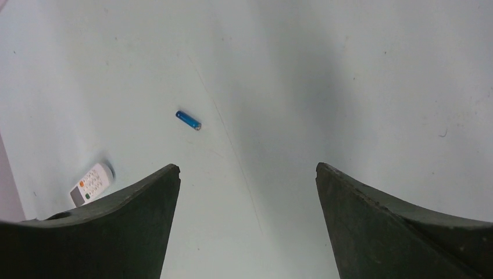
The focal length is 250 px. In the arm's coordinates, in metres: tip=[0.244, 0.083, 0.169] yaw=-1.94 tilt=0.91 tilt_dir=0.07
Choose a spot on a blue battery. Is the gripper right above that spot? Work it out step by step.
Blue battery: pixel (182, 115)
Where the gripper would land: (314, 144)
Gap right in the image ≈ -0.189 m
Gap up in the image ≈ 0.033 m
Image right, in the arm's axes = (cos(yaw), sin(yaw)) = (cos(-1.94), sin(-1.94)) = (-0.361, -0.933)
Image up, in the arm's axes = (-sin(yaw), cos(yaw)) = (0.933, -0.361)
Move = gap right · image right + gap up · image up = -0.189 · (-0.361, -0.933) + 0.033 · (0.933, -0.361) = (0.099, 0.164) m
Target = tip + move = (0.244, 0.083) + (0.099, 0.164) = (0.343, 0.247) m
Distance to move = √(0.099² + 0.164²) = 0.192 m
Lined up (within 0.02 m)? 0.192 ≥ 0.02, so no
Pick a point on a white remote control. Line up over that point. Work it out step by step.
White remote control: pixel (96, 180)
Where the gripper would land: (314, 144)
Gap right in the image ≈ -0.382 m
Gap up in the image ≈ -0.081 m
Image right, in the arm's axes = (cos(yaw), sin(yaw)) = (cos(-1.94), sin(-1.94)) = (-0.361, -0.933)
Image up, in the arm's axes = (-sin(yaw), cos(yaw)) = (0.933, -0.361)
Move = gap right · image right + gap up · image up = -0.382 · (-0.361, -0.933) + (-0.081) · (0.933, -0.361) = (0.062, 0.386) m
Target = tip + move = (0.244, 0.083) + (0.062, 0.386) = (0.306, 0.469) m
Distance to move = √(0.062² + 0.386²) = 0.391 m
Lined up before the move (within 0.02 m)? 0.391 ≥ 0.02, so no
